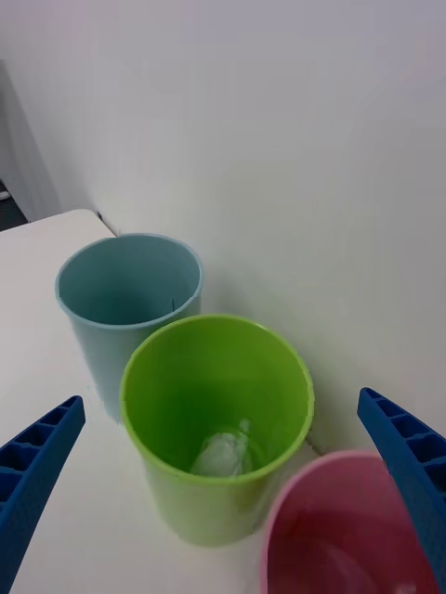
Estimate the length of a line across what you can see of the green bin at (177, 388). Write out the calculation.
True span ≈ 15.1 cm
Edge pixels: (142, 456), (312, 388)
Span in the image = √((312 − 142)² + (456 − 388)²) = 183 px
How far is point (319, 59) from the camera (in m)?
0.289
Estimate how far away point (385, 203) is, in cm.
29.1
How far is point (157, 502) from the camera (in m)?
0.406
